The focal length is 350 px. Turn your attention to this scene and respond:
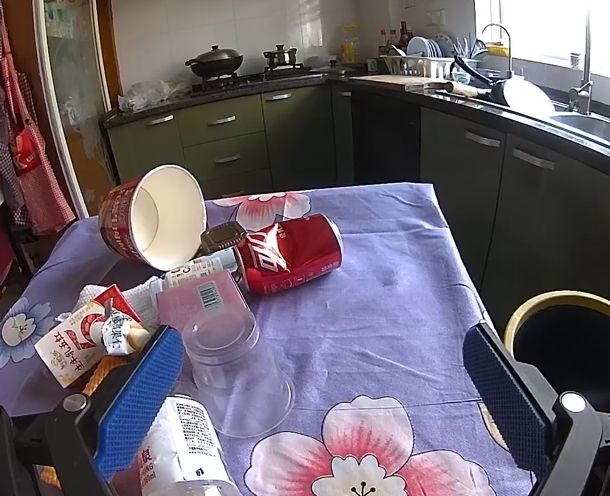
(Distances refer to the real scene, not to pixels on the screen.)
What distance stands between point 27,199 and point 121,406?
1.482 m

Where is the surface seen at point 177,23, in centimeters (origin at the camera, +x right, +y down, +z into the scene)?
(-84.5, -144.6, 178.7)

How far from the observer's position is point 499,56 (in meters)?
1.165

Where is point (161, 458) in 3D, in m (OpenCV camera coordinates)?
(-0.082, 0.119, 0.156)

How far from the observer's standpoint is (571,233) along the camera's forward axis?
1.968 ft

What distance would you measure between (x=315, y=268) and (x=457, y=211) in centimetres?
83.0

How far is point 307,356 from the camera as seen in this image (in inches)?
11.73

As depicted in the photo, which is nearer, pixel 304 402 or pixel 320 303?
pixel 304 402

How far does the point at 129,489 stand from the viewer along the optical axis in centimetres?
18.8

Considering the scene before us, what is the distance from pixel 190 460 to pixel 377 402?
0.151 meters

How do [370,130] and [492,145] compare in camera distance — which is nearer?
[492,145]

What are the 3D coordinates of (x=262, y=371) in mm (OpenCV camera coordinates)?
(-37, 108, 287)

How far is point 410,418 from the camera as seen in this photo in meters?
0.231

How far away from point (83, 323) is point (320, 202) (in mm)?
363

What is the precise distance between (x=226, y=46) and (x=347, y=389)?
89.95 inches

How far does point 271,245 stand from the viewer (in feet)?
1.185

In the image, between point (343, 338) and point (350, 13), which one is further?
point (350, 13)

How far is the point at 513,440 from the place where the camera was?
0.221 feet

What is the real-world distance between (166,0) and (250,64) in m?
0.757

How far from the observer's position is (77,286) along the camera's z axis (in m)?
0.421

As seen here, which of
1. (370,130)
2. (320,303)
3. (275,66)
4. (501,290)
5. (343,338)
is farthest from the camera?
(275,66)

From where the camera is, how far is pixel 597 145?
19.90 inches

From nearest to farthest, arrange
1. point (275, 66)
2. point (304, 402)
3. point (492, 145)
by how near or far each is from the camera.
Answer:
point (304, 402), point (492, 145), point (275, 66)
